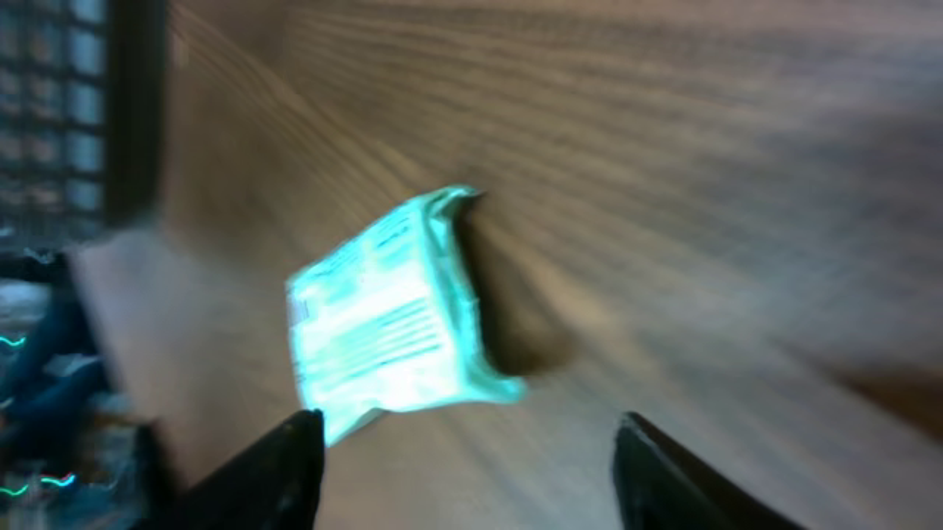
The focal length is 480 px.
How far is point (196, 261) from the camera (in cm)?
36.5
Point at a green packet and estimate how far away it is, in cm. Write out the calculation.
Pixel: (388, 346)
Opposite edges: (371, 225), (416, 410)
Size in pixels = √((416 − 371)² + (410 − 225)²) = 190 px
Physical size ≈ 6.7 cm
Distance from the camera = focal length × physical size ÷ size in pixels = 480 × 6.7 ÷ 190 = 16.9 cm
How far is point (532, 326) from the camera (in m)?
0.157
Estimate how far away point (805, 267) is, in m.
0.106
